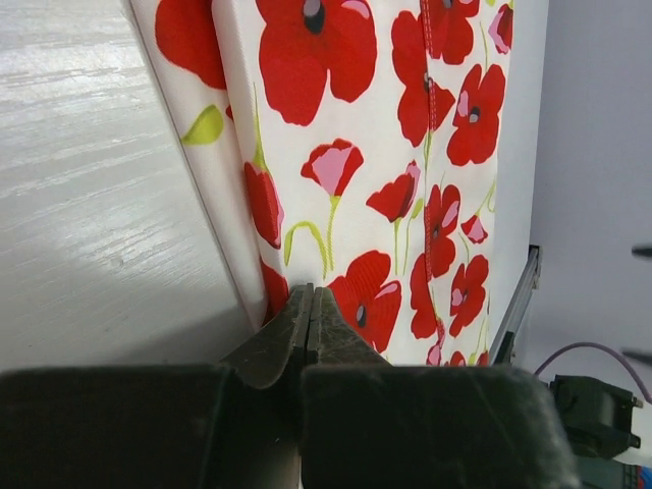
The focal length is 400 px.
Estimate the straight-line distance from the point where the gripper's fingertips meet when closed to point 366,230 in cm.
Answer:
3.6

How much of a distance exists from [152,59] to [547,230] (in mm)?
747

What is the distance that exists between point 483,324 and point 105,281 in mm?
296

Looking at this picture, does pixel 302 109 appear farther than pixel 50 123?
Yes

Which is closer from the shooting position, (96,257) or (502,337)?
(96,257)

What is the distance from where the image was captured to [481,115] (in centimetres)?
24.1

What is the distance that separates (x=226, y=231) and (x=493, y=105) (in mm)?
209

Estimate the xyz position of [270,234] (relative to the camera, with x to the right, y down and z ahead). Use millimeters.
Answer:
(-17, -5, 119)

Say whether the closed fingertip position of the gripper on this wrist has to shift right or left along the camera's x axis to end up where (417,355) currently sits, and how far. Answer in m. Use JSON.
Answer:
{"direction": "right", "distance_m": 0.057}

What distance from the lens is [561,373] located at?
0.803 meters

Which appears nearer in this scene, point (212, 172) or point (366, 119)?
point (212, 172)

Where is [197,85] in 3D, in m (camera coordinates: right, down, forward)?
(-0.032, -0.040, 0.096)

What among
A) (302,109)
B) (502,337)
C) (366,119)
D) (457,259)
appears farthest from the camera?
(502,337)

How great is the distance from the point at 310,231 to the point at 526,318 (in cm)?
70.3

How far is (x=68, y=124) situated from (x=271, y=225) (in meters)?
0.056

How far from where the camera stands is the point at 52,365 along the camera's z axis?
3.21 inches

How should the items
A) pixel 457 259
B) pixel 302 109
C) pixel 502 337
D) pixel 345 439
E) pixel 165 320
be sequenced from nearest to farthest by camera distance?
1. pixel 345 439
2. pixel 165 320
3. pixel 302 109
4. pixel 457 259
5. pixel 502 337

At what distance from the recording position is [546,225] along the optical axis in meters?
0.698

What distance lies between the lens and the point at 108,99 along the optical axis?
82 millimetres

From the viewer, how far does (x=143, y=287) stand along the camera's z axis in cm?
9.4

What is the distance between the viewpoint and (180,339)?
0.106 m

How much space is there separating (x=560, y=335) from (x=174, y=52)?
0.869 metres

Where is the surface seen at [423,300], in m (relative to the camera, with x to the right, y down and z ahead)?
(0.054, 0.028, 0.227)

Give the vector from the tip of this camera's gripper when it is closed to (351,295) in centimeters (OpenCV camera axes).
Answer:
(1.5, 0.3, 1.7)

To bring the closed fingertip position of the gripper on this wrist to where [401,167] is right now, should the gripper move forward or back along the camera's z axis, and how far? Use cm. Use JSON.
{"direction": "forward", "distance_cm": 3.0}

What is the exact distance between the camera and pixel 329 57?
12.8 centimetres

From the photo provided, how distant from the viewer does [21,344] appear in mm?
75
